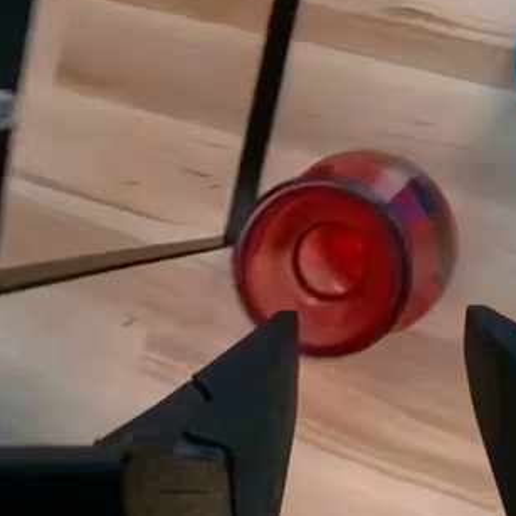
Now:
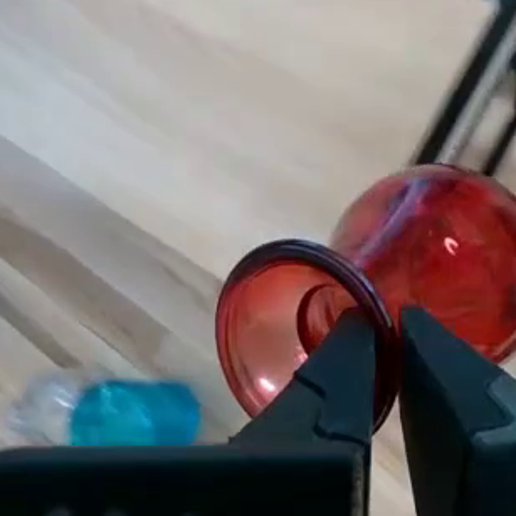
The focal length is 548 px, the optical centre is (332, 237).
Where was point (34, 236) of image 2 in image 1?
out of view
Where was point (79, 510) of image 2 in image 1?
on the gripper
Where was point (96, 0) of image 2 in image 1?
out of view
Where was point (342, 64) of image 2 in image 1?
out of view
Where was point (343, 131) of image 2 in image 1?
out of view
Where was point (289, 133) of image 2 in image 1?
out of view
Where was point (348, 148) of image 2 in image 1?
out of view
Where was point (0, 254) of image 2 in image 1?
out of view
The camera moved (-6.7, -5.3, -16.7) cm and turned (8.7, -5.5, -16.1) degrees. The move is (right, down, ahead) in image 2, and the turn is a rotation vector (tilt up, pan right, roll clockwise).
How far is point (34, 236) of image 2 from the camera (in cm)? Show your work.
Match in image 1: out of view, so can't triangulate
Depth ~ 51.9 cm
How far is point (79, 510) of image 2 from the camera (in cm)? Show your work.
Match in image 1: it moves with the camera, so can't triangulate
Depth ~ 3.6 cm
